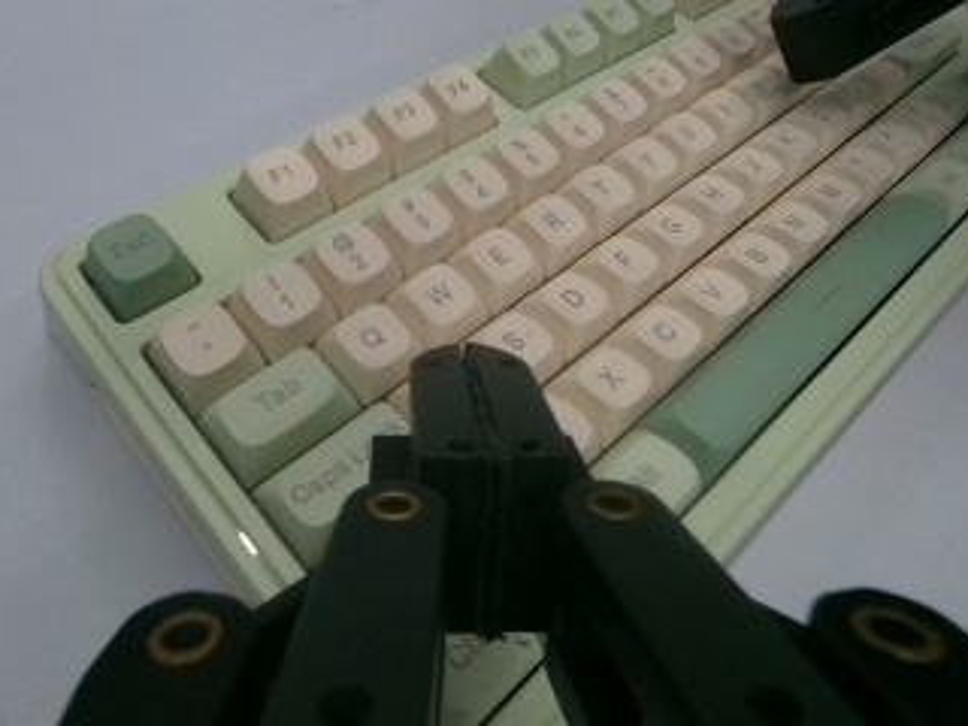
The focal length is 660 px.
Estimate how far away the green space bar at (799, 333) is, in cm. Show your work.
Physical span ≈ 1.6 cm
Edges: (770, 304), (823, 357)
Span in pixels = √((823 − 770)² + (357 − 304)²) = 75 px
Distance from the camera = focal length × physical span ÷ span in pixels = 660 × 1.6 ÷ 75 = 14.1 cm
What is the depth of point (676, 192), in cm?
17.3
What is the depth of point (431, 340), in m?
0.14
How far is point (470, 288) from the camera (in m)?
0.15
